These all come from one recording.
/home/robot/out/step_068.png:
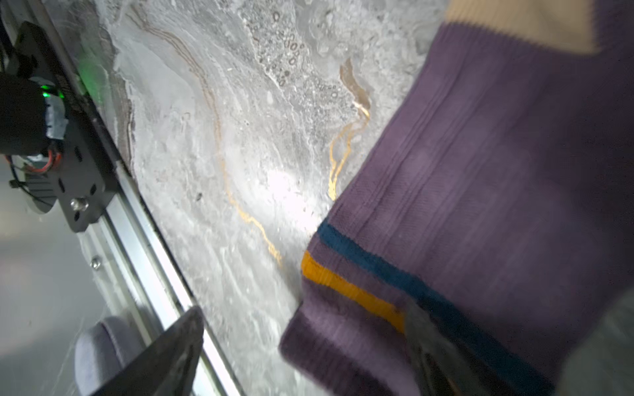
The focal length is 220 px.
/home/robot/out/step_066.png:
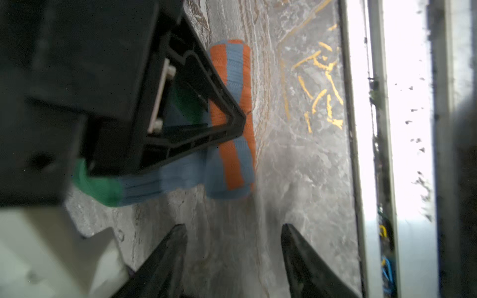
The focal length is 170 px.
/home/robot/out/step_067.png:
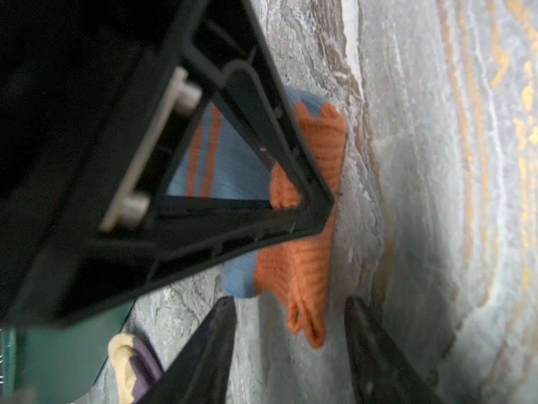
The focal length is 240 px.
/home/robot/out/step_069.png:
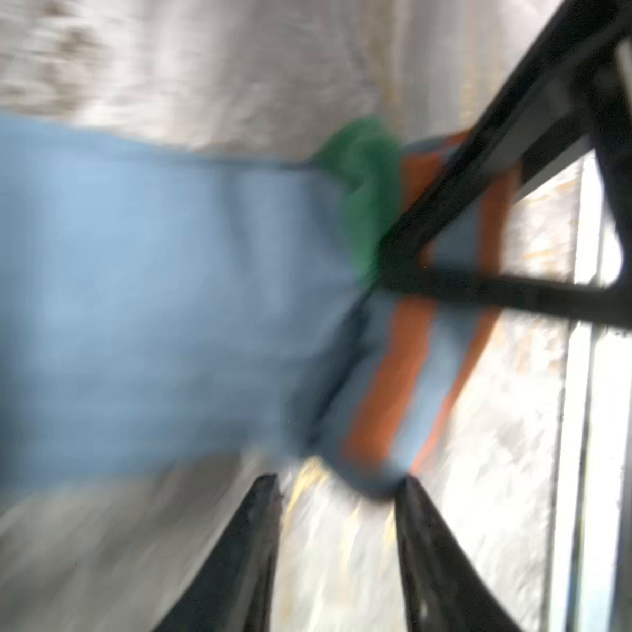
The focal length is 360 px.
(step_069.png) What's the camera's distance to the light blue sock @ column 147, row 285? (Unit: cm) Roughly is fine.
11cm
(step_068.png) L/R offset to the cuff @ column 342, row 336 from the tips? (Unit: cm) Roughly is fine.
right by 2cm
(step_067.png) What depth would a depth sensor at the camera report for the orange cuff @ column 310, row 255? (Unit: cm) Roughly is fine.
9cm
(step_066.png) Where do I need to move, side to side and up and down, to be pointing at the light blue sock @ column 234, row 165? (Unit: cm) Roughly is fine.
right by 0cm, then up by 2cm
